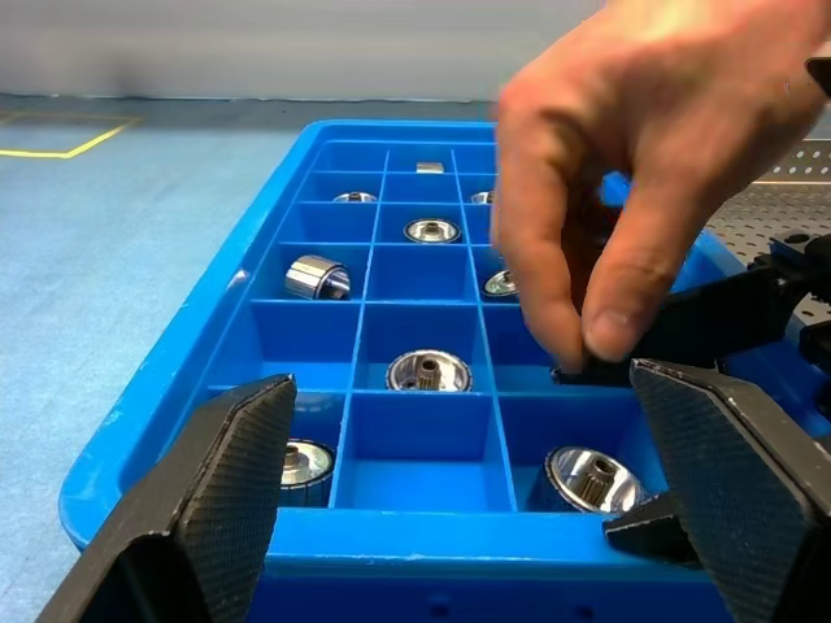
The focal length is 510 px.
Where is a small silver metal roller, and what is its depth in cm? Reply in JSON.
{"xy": [313, 278], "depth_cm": 25.0}
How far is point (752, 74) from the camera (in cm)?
11.5
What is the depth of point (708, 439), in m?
0.078
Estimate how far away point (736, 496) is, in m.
0.072
